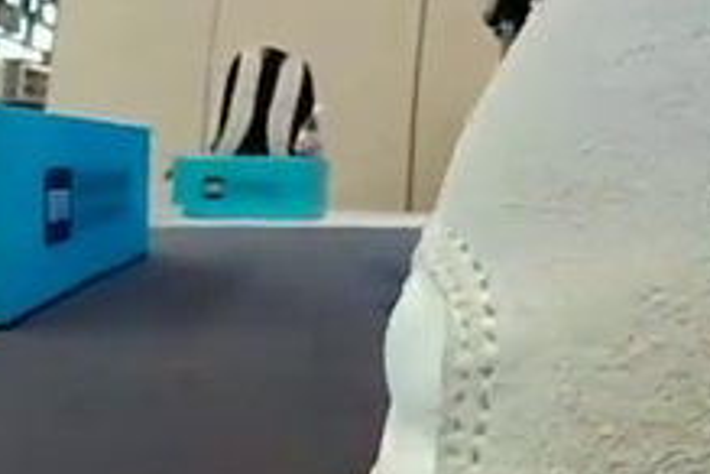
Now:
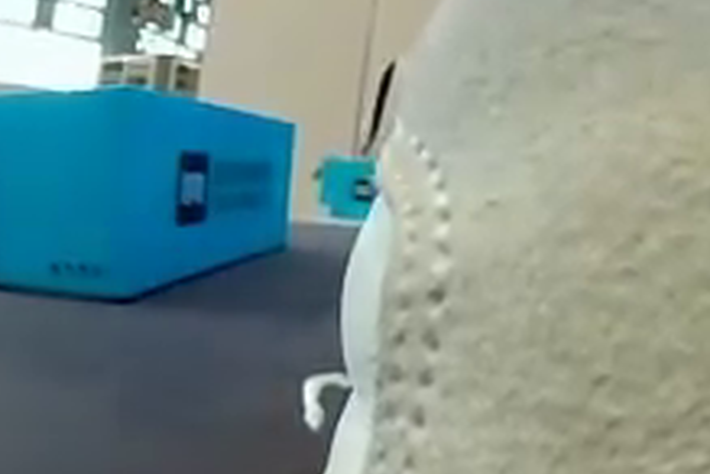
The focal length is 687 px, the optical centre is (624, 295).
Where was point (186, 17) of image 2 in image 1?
[32, 18]
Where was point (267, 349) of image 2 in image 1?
[151, 367]
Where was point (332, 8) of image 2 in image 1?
[177, 1]
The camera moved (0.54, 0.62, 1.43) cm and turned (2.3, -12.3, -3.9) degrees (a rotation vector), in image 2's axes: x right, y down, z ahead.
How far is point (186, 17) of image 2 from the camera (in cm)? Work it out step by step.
In image 1: (32, 18)
Lens distortion: too large to triangulate
Depth ≈ 467.3 cm
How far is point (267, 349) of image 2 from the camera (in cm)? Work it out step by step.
In image 1: (151, 367)
Lens distortion: too large to triangulate
Depth ≈ 32.0 cm
